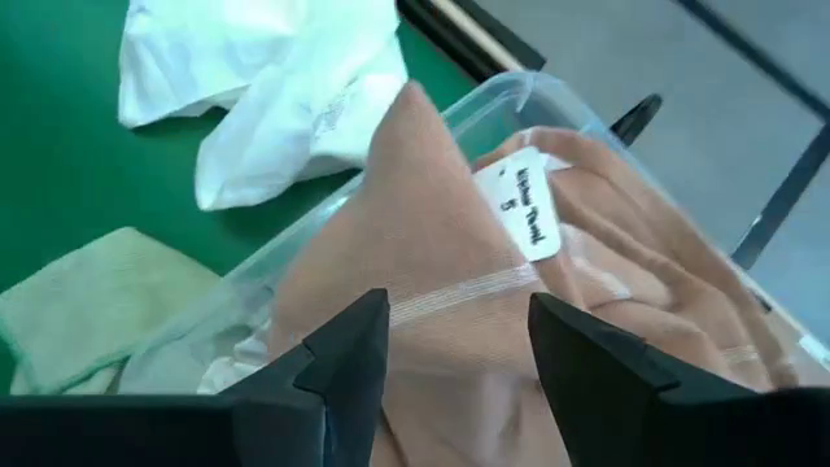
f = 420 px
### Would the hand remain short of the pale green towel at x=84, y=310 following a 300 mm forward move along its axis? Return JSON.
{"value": false}

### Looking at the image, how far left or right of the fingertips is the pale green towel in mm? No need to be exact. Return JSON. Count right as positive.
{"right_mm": -221}

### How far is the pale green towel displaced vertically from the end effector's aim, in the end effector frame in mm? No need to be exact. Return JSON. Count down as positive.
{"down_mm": 81}

